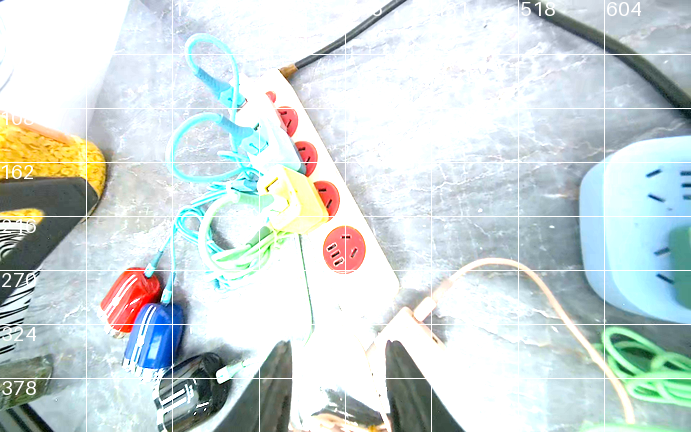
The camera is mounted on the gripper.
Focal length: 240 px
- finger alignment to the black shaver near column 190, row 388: left 137 millimeters and down 146 millimeters
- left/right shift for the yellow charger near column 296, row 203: left 29 millimeters
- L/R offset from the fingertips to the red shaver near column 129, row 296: left 240 millimeters
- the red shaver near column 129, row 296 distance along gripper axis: 144 millimeters
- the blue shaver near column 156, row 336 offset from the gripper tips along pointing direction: 110 millimeters
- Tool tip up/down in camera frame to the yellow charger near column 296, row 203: up
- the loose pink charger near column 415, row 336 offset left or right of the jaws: right 53 millimeters
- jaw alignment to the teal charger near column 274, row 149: left 47 millimeters and up 49 millimeters
